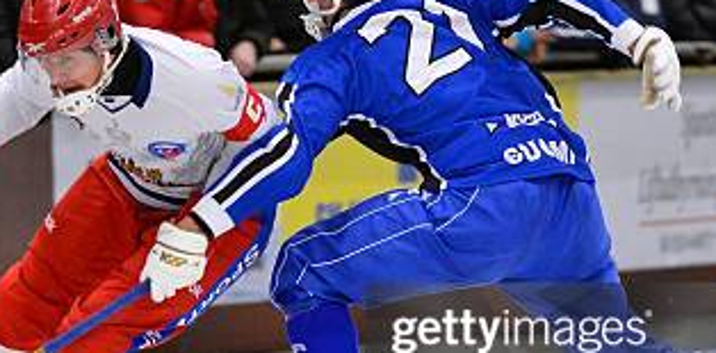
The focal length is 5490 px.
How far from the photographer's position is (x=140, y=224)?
539 inches

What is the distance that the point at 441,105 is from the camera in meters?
13.5

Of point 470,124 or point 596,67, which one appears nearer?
point 470,124

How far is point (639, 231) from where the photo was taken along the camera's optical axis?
22357 mm

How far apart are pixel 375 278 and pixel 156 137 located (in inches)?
25.8

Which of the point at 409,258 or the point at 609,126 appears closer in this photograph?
the point at 409,258

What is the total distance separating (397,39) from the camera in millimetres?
13533

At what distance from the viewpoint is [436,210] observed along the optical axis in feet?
43.9

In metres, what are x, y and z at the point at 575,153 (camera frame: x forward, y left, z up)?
(13.78, -0.55, 0.06)

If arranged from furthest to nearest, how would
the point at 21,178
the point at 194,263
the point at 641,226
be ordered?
1. the point at 641,226
2. the point at 21,178
3. the point at 194,263

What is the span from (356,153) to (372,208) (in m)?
7.26

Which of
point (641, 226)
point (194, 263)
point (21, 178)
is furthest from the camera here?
point (641, 226)

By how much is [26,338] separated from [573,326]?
138 centimetres

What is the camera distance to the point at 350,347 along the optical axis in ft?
43.6

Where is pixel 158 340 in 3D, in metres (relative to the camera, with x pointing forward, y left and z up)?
(13.43, 0.49, -0.40)

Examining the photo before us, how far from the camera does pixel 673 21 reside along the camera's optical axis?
2304 cm

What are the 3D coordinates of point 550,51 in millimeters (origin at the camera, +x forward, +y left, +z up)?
(22044, -773, 503)

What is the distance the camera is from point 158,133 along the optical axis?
1303 centimetres

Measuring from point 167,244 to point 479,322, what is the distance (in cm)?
548

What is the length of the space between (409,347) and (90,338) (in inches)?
115

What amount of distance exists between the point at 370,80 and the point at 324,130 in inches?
13.5

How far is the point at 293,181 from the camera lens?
42.6 feet

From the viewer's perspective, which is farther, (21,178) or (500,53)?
(21,178)
